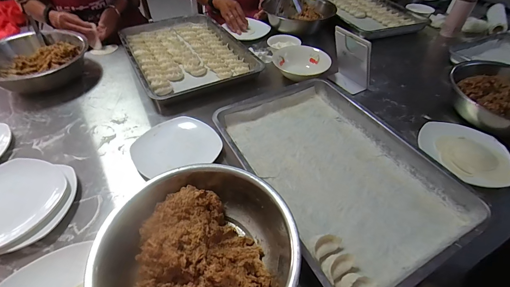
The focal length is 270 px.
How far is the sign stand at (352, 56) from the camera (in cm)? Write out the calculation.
Edge pixels: (354, 34), (346, 91)
Physical size: about 16.3 cm
Size in pixels = sqrt((354 - 346)^2 + (91 - 34)^2) = 58 px
Distance = focal length * physical size / size in pixels = 270 * 16.3 / 58 = 75.9 cm
